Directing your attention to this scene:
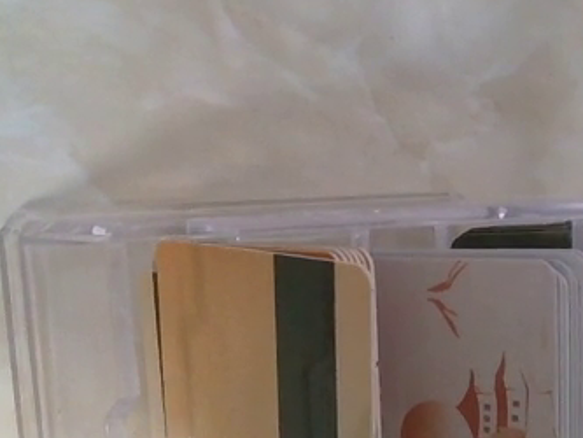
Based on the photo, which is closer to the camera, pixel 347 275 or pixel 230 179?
pixel 347 275

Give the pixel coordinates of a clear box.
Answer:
(77, 381)

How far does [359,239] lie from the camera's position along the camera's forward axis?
0.151 meters

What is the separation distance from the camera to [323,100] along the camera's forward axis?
0.149 metres

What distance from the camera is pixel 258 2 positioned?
0.145 meters

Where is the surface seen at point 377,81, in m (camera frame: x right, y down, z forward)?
(0.019, -0.030, 0.152)

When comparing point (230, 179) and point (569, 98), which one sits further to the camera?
point (569, 98)

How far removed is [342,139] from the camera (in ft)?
0.493

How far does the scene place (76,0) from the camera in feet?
0.446

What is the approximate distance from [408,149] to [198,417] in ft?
0.246

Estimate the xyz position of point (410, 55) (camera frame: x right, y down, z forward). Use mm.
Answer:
(27, -36, 154)

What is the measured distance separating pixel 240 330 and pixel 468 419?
0.038 meters

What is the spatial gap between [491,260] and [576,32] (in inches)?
3.66

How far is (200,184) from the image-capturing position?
0.142 metres

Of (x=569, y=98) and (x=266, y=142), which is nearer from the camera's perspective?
(x=266, y=142)

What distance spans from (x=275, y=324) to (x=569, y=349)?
43mm

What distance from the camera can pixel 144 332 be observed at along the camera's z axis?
0.139 metres

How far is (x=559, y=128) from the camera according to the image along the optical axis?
165mm

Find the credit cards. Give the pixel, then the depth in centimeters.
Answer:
(478, 381), 10.1 centimeters
